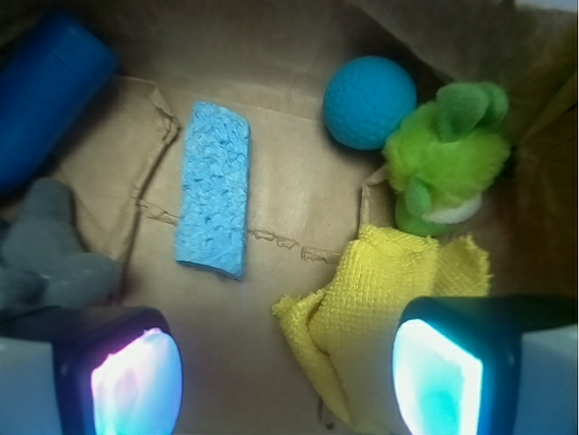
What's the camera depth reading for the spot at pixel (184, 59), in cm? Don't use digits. Fourteen centimetres
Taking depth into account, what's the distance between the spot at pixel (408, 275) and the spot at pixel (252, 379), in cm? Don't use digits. Eight centimetres
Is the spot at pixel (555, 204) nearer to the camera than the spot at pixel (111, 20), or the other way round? The spot at pixel (555, 204)
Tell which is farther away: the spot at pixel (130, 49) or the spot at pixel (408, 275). The spot at pixel (130, 49)
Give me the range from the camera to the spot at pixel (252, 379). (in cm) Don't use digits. Fourteen centimetres
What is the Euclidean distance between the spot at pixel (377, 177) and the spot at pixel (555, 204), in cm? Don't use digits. Seven centimetres
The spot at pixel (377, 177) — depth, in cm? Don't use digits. Fourteen centimetres
